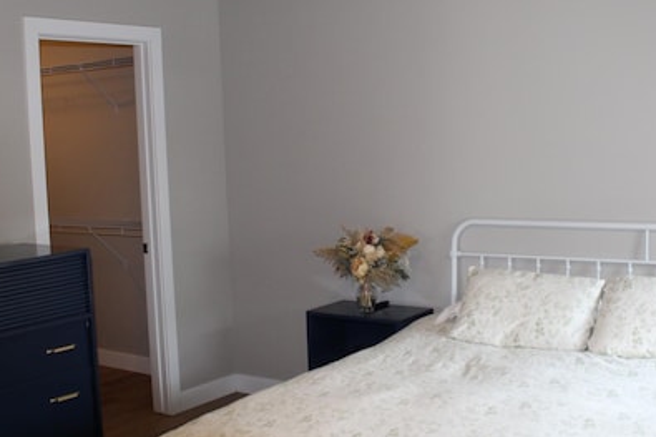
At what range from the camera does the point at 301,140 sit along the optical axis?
4.46 meters

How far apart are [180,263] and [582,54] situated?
2359mm

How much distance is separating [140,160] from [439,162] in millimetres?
1618

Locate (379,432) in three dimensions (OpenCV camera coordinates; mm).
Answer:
(146, 605, 2365)

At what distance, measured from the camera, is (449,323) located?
360cm

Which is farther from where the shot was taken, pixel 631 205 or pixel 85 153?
pixel 85 153

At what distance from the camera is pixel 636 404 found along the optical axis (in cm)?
253

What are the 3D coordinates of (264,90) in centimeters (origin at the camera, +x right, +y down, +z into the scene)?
(-35, -71, 457)

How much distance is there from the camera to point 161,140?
4.43m

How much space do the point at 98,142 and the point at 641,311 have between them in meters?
3.53

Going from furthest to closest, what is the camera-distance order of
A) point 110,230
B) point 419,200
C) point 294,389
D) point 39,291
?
point 110,230
point 419,200
point 39,291
point 294,389

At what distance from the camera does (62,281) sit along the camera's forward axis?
135 inches

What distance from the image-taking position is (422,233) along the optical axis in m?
4.09

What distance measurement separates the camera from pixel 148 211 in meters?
4.46

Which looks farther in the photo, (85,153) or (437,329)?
(85,153)

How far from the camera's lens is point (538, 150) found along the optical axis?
12.2 feet

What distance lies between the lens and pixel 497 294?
3.42 metres

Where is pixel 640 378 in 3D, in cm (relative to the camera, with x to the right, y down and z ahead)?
(105, 53, 278)

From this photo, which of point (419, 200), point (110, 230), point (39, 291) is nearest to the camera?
point (39, 291)

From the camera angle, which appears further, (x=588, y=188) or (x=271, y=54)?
(x=271, y=54)

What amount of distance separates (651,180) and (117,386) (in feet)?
10.9

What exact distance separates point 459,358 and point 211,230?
79.7 inches

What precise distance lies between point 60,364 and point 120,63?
85.4 inches
